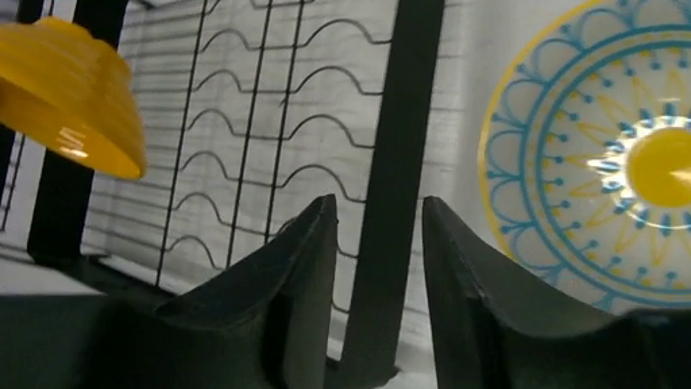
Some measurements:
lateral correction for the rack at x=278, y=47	Left.
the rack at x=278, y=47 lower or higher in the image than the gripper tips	Higher.
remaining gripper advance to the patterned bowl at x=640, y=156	5.1 cm.
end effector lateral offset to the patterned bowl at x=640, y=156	Right 10.5 cm.
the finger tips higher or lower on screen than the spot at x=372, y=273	Higher.
